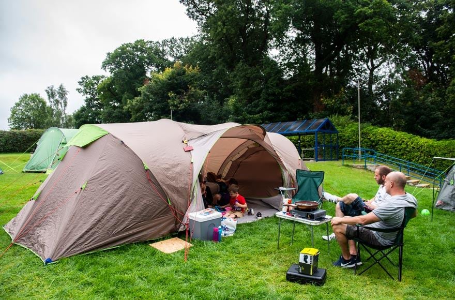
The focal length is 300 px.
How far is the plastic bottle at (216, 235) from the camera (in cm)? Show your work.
Opposite edges: (216, 227), (215, 241)
True size ≈ 22.6 cm
Size in pixels = √((216 − 215)² + (241 − 227)²) = 14 px
Distance = focal length × true size ÷ size in pixels = 300 × 22.6 ÷ 14 = 484.3 cm
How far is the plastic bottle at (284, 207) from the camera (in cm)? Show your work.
Opposite edges: (285, 198), (284, 212)
True size ≈ 20.4 cm
Size in pixels = √((285 − 284)² + (212 − 198)²) = 14 px
Distance = focal length × true size ÷ size in pixels = 300 × 20.4 ÷ 14 = 437.1 cm
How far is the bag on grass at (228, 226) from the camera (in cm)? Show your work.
Opposite edges: (228, 217), (228, 236)
True size ≈ 32.9 cm
Size in pixels = 236 − 217 = 19 px
Distance = focal length × true size ÷ size in pixels = 300 × 32.9 ÷ 19 = 519.5 cm
